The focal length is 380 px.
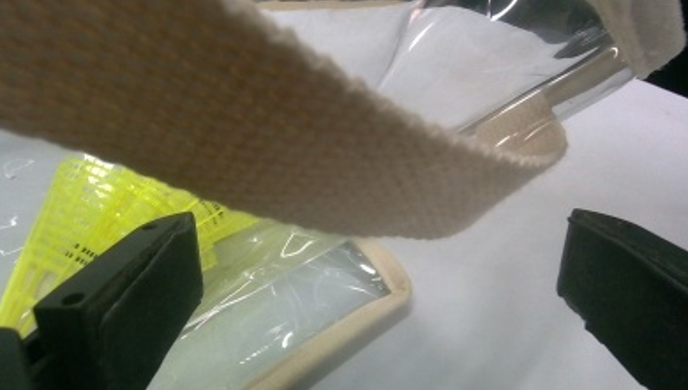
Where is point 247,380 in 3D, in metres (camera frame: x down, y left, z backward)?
(0.064, 0.033, -0.130)

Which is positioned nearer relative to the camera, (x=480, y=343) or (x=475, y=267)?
(x=480, y=343)

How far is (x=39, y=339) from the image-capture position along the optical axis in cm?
5.4

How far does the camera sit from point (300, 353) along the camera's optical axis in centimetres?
13.9

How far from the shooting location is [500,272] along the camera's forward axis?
0.203 m

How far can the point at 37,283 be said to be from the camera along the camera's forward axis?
0.350 feet

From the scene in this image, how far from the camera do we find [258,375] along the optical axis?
0.131 metres

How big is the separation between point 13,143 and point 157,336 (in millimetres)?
212

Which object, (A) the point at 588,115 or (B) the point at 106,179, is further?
(A) the point at 588,115

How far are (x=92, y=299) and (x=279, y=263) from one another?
0.399 ft

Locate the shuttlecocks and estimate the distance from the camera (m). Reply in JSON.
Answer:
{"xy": [90, 209], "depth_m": 0.126}

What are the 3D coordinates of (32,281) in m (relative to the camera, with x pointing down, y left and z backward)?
(0.025, 0.088, -0.106)

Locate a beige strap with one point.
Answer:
(231, 122)

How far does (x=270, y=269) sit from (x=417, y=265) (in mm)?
74

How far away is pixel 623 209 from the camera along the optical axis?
0.888 ft

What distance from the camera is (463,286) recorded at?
19.1 centimetres

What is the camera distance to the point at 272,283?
169 millimetres

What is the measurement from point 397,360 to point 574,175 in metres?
0.223

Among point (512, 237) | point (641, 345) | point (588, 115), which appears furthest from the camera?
point (588, 115)
